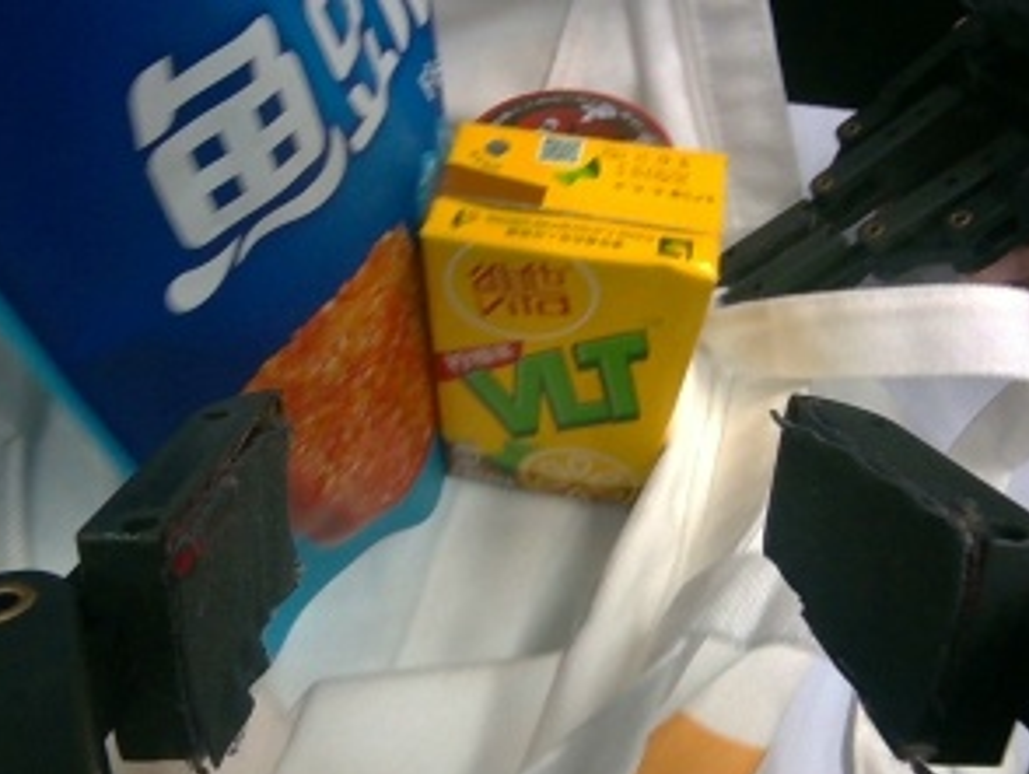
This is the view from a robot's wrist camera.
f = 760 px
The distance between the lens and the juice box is 0.180 m.
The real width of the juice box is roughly 0.062 m.
